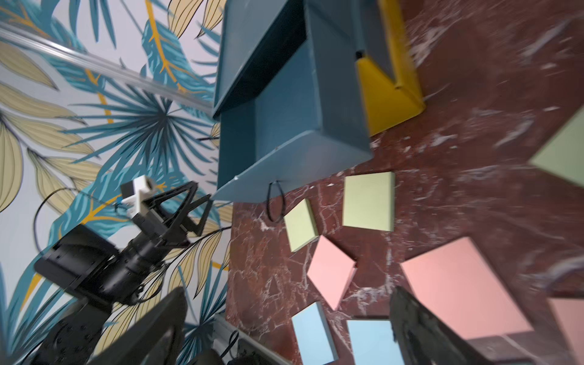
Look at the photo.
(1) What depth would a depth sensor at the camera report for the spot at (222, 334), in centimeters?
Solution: The camera is 65.6 centimetres from the spot at (222, 334).
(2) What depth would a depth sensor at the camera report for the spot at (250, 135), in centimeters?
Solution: The camera is 30.8 centimetres from the spot at (250, 135).
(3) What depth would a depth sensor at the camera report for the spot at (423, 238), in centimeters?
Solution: The camera is 25.2 centimetres from the spot at (423, 238).
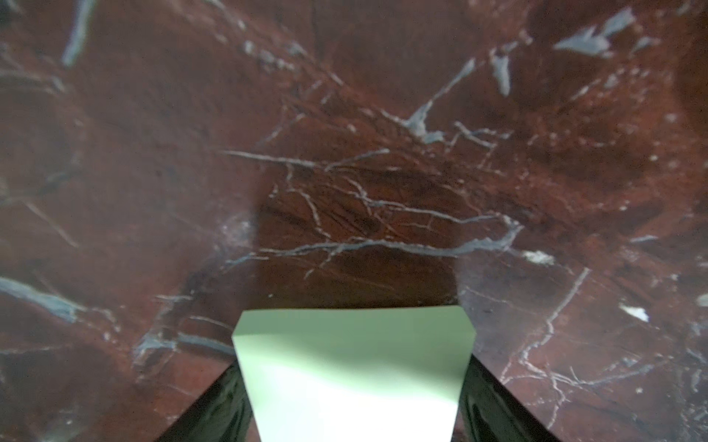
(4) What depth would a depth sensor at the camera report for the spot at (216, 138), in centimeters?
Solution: The camera is 6.5 centimetres from the spot at (216, 138).
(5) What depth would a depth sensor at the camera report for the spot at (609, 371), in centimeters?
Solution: The camera is 10.4 centimetres from the spot at (609, 371).
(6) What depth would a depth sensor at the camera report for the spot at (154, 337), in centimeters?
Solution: The camera is 9.1 centimetres from the spot at (154, 337).
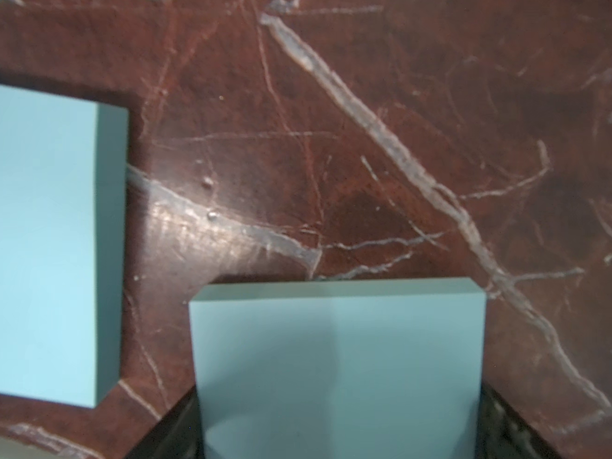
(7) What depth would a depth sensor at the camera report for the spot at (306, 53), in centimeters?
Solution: The camera is 7.9 centimetres from the spot at (306, 53).
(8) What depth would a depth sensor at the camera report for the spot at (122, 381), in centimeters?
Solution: The camera is 10.5 centimetres from the spot at (122, 381).
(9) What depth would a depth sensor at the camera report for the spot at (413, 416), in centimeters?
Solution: The camera is 8.3 centimetres from the spot at (413, 416).
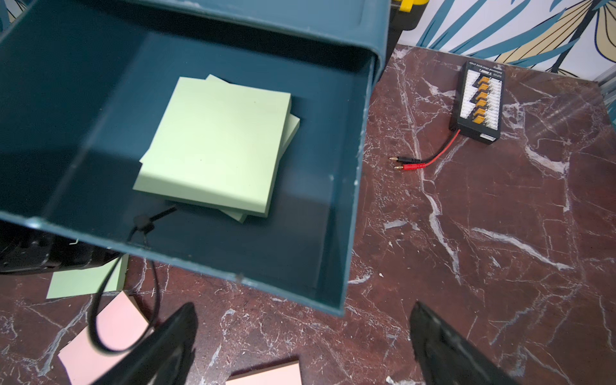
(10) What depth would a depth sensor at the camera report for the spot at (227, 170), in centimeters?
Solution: The camera is 12.6 centimetres from the spot at (227, 170).
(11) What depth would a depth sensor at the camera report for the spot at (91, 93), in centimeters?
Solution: The camera is 15.0 centimetres from the spot at (91, 93).
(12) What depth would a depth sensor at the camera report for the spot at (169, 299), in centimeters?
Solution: The camera is 25.9 centimetres from the spot at (169, 299).
